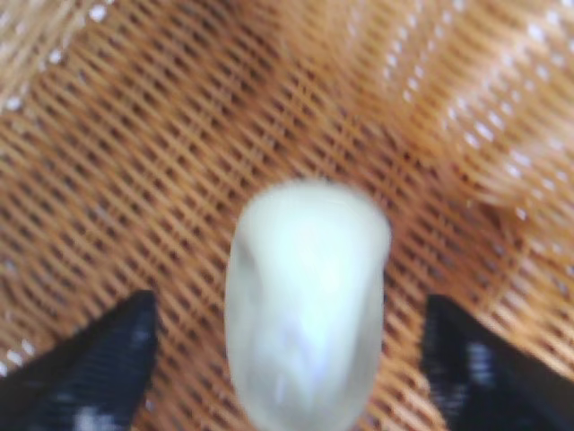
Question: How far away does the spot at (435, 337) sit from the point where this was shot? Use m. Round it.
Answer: 0.11

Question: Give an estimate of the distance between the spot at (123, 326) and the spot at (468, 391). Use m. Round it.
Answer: 0.07

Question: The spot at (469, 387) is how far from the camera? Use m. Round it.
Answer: 0.10

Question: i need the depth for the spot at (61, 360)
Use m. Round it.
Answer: 0.08

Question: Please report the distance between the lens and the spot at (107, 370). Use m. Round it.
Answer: 0.09

